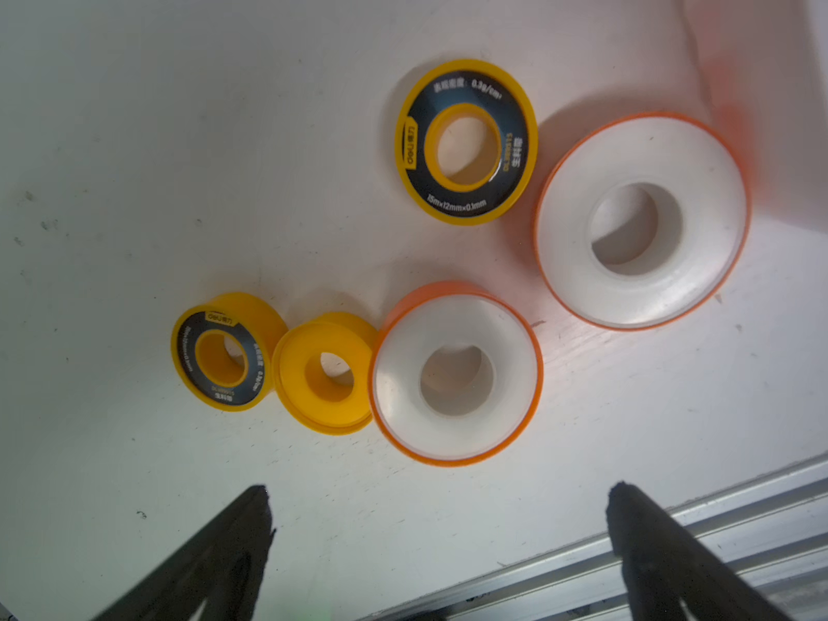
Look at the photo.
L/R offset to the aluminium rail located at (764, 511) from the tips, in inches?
Right 6.2 in.
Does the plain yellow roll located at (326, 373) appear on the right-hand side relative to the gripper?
No.
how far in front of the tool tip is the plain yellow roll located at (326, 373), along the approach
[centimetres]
~8.8 cm.
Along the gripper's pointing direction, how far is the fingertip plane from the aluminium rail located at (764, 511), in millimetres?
~50 mm.
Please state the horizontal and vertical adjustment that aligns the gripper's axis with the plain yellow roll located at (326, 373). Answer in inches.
Left 2.6 in, down 1.0 in.
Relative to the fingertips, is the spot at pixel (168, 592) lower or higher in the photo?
Lower.
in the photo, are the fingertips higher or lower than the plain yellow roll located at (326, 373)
Lower.
